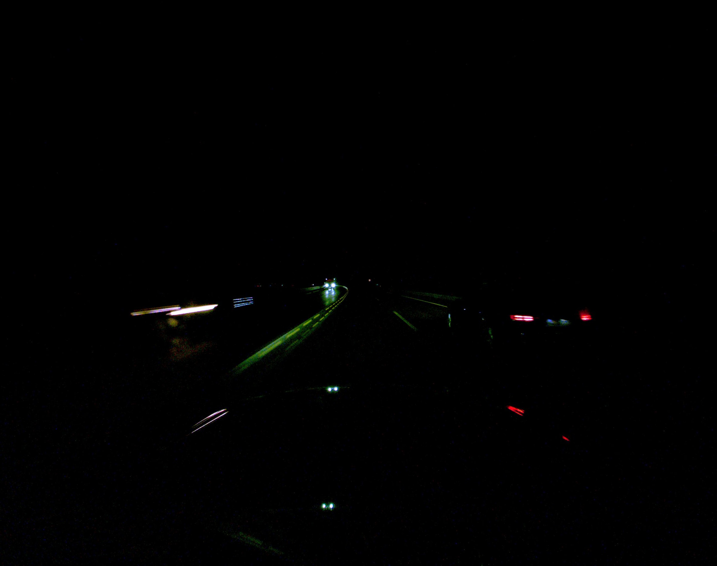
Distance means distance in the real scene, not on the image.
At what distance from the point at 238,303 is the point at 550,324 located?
11.2m

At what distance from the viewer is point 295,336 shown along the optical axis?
639 cm

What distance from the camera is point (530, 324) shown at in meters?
4.64

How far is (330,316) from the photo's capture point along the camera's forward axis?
41.9 ft

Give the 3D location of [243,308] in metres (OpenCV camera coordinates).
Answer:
(-5.48, 1.22, 12.22)

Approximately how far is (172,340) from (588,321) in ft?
31.6

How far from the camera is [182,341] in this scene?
7.47 meters

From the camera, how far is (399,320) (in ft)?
36.2

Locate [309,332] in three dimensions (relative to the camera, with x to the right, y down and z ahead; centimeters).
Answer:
(-160, 148, 793)

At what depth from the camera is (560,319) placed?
4256 millimetres

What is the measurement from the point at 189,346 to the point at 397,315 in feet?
27.7

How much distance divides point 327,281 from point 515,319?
71228 mm

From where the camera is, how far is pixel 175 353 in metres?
6.12

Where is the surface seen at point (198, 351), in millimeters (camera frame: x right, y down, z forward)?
(-3874, 1621, 6308)

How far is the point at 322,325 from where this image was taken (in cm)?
1001

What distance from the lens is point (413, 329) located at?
878cm
